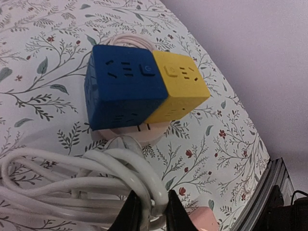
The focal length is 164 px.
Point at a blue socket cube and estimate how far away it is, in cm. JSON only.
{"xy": [122, 86], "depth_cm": 12.2}
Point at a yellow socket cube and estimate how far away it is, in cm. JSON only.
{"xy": [182, 86], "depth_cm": 15.4}
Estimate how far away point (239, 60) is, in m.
0.41
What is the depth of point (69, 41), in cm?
22.4
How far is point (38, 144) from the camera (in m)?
0.15
